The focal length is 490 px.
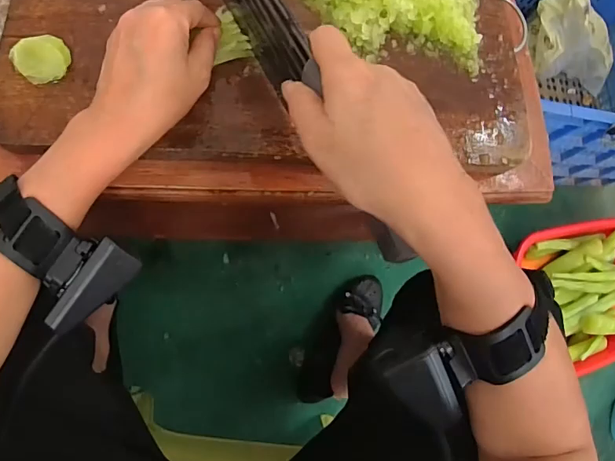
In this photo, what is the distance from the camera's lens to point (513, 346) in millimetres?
229

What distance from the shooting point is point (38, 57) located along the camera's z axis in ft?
0.96

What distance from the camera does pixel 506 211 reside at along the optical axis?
2.896 feet

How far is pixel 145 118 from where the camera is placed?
0.25 m

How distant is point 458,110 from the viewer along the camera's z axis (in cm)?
37.2

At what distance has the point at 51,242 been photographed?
0.23 meters

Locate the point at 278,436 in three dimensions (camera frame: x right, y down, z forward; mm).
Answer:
(-31, 342, 753)

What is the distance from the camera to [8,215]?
8.76 inches

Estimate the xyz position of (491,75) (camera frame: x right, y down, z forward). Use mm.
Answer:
(167, -126, 387)

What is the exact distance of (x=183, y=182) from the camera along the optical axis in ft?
1.15

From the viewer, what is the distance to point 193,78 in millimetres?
275
